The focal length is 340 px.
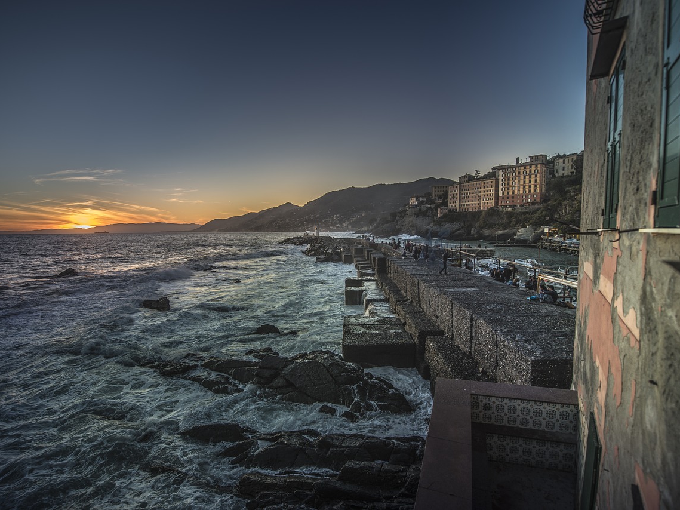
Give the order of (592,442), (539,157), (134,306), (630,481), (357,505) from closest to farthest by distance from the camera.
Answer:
(630,481), (592,442), (357,505), (134,306), (539,157)

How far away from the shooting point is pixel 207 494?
451 centimetres

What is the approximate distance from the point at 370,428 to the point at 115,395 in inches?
220

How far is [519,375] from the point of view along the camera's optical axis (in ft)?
14.7

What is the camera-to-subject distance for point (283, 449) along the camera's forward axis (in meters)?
5.01

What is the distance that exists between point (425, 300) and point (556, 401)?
5.75 m

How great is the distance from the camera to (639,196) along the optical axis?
1.97m

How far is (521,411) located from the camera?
364 centimetres

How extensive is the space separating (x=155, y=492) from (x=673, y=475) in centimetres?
558

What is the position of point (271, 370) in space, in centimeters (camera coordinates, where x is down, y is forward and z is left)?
(252, 748, 149)

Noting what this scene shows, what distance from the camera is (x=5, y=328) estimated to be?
13223mm

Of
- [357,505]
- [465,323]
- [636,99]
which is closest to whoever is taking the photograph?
[636,99]

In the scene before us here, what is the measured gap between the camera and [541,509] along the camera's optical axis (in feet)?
10.5

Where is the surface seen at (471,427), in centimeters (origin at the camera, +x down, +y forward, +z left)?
(185, 371, -140)

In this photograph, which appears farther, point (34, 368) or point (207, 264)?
point (207, 264)

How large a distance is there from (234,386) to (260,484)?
3.08 metres

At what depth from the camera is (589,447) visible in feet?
9.21

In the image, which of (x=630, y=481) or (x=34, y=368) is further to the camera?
(x=34, y=368)

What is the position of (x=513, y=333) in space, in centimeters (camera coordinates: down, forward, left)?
(115, 509, -253)

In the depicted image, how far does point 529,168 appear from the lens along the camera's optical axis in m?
76.2

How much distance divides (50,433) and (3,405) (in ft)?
7.22

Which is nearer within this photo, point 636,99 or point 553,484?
point 636,99

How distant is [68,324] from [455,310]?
14616mm
